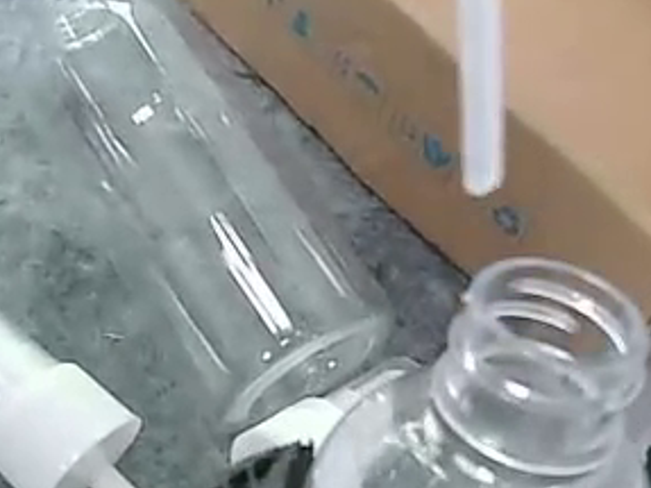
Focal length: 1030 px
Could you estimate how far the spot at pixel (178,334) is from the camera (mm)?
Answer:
219 mm
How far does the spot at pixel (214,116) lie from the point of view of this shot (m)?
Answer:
0.230 m
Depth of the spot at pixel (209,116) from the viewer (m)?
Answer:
0.230 m
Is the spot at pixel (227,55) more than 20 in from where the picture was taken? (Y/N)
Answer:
N
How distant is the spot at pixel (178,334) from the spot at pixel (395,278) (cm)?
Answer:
5.0 cm
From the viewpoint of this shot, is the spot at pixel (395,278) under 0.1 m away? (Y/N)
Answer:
N
